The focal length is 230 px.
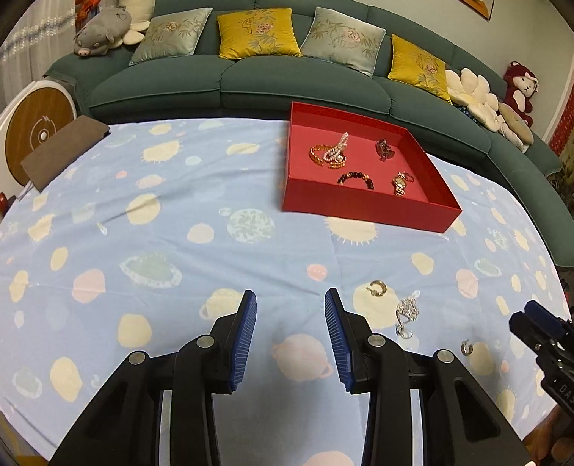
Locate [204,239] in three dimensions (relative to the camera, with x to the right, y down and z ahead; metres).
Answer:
(-0.086, 0.007, 0.234)

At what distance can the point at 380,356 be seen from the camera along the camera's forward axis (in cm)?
6.7

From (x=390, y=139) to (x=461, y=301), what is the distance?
34.2 cm

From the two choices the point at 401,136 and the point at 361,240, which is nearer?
the point at 361,240

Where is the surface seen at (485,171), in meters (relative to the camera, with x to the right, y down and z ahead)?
(1.098, -0.355, 0.921)

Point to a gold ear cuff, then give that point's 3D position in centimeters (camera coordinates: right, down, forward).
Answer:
(377, 287), at (9.1, 5.5, 22.3)

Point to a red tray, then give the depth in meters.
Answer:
(369,211), 0.266 meters

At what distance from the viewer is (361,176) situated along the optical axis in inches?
13.22

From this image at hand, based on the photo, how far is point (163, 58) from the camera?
2.736 feet

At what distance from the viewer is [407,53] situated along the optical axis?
93.6cm

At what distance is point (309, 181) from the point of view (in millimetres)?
235

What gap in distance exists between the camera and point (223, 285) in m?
0.205

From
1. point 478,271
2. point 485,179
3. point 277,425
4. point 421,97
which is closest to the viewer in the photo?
point 277,425

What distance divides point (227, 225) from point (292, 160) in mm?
151

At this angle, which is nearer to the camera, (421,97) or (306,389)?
(306,389)

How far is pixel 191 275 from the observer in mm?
206

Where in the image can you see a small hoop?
(467,347)

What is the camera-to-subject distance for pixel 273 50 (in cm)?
91.5

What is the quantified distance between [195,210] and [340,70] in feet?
3.411

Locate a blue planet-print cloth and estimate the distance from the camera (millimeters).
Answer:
[176,230], 236 millimeters

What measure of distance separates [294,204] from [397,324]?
16.9cm
